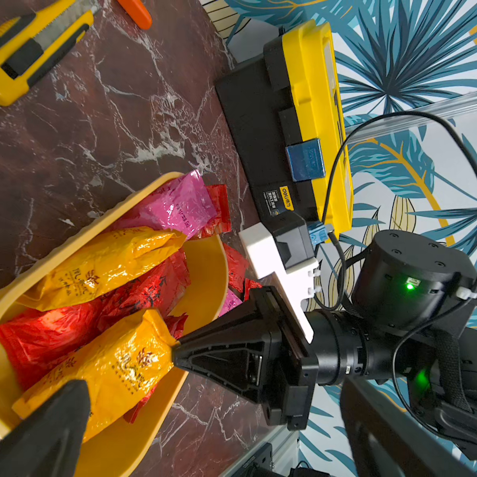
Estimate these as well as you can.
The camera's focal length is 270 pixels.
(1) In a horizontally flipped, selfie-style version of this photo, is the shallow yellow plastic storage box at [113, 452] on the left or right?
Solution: Right
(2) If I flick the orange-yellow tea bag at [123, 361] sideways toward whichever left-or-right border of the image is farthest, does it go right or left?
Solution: Right
